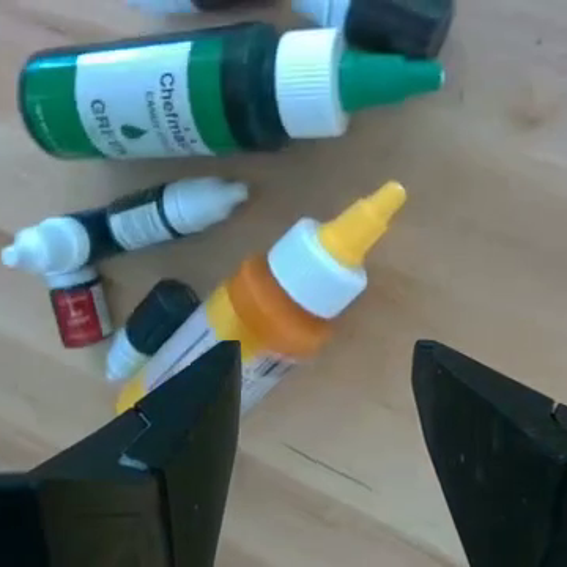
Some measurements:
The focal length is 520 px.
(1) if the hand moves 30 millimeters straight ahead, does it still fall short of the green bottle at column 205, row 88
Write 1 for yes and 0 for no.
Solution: 1
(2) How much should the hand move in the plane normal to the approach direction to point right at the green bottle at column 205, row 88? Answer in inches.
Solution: It's 1.3 inches left and 2.2 inches up in the gripper's frame.
